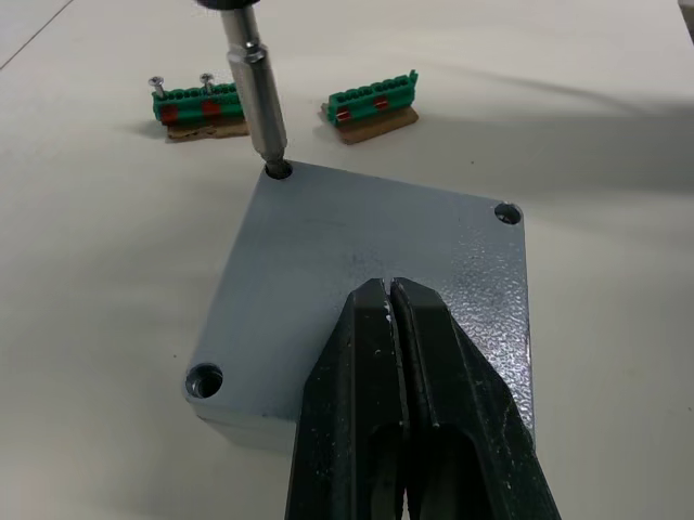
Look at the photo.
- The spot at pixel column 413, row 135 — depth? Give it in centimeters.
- 20.4 centimeters.
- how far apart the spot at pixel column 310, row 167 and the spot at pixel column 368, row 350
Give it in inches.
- 2.5 inches.
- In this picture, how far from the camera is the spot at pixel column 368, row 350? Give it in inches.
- 2.8 inches.
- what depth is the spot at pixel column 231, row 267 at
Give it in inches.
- 4.0 inches.
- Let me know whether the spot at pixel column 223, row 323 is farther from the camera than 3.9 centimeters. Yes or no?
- Yes.
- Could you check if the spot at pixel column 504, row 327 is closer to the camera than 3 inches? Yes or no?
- No.
